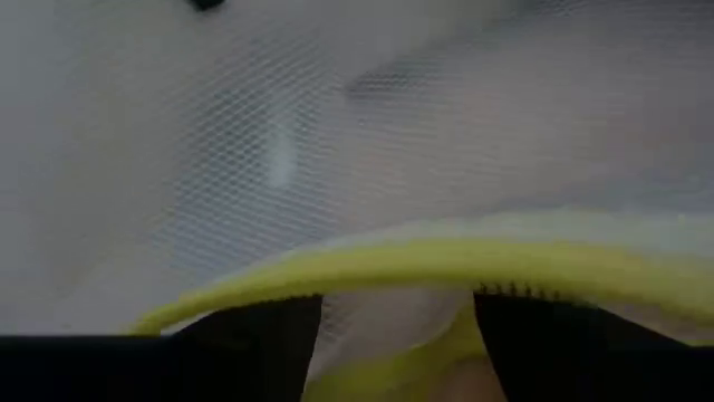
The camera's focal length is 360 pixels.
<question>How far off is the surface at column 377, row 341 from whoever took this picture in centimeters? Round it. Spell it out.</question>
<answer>twelve centimetres</answer>
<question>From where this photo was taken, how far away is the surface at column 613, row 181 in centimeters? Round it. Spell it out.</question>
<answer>twelve centimetres</answer>
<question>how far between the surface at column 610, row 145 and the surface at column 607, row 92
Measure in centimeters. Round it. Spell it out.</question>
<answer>two centimetres</answer>
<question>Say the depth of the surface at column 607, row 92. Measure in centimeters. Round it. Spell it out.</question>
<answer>thirteen centimetres</answer>
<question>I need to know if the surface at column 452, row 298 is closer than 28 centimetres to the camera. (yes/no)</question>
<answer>yes</answer>
